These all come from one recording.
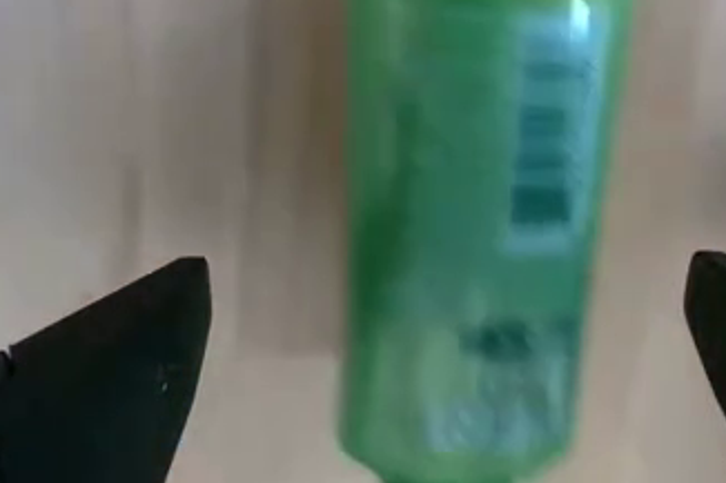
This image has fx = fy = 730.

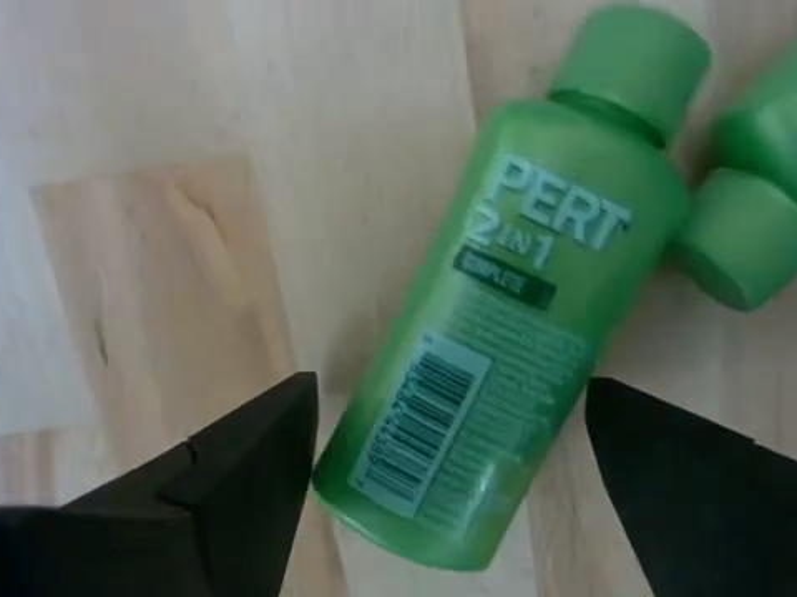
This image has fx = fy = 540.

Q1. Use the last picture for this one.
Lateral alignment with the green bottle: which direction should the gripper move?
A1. Right.

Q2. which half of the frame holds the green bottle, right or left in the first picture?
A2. Right.

